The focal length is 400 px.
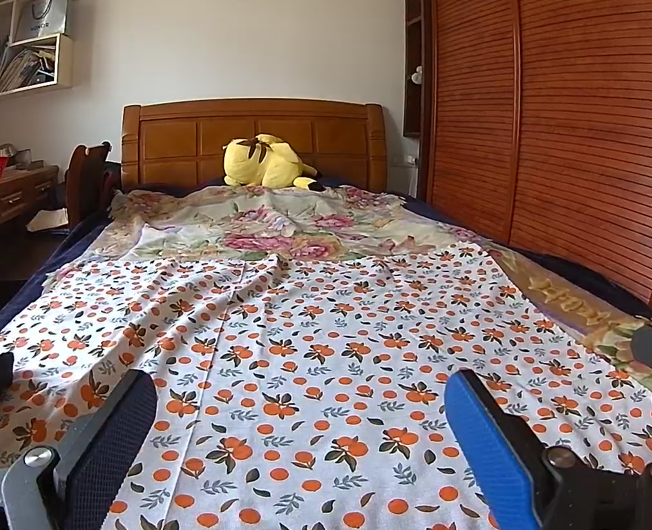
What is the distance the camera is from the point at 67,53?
1.552 meters

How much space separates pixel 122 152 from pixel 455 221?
164.9cm

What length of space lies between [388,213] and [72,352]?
1357 mm

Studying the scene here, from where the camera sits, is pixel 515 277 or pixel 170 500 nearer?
pixel 170 500

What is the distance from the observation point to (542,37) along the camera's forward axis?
3.309 ft

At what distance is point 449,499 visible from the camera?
340 millimetres

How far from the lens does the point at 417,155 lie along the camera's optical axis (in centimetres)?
230.1

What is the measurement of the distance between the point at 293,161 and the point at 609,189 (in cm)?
135.7

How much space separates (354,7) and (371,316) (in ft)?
6.409

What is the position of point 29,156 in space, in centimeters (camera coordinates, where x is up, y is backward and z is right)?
(63.0, -174.1, -166.4)

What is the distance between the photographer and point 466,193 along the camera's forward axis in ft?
5.296

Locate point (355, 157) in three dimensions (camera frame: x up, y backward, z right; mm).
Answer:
(589, -2126, 164)

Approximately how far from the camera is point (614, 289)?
0.783m

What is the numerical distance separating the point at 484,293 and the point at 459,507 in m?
0.618

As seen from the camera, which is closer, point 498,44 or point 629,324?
point 629,324

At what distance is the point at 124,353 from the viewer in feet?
1.873

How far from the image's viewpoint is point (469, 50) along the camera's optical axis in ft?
4.725

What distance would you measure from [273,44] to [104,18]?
977mm

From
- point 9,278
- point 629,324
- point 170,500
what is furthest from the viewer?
point 9,278

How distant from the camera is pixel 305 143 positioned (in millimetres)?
2046

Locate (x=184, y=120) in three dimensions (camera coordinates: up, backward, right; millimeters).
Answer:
(751, -1879, -723)

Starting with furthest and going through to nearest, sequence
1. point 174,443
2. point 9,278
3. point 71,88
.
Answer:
point 71,88 > point 9,278 > point 174,443

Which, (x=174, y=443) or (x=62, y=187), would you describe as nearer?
(x=174, y=443)
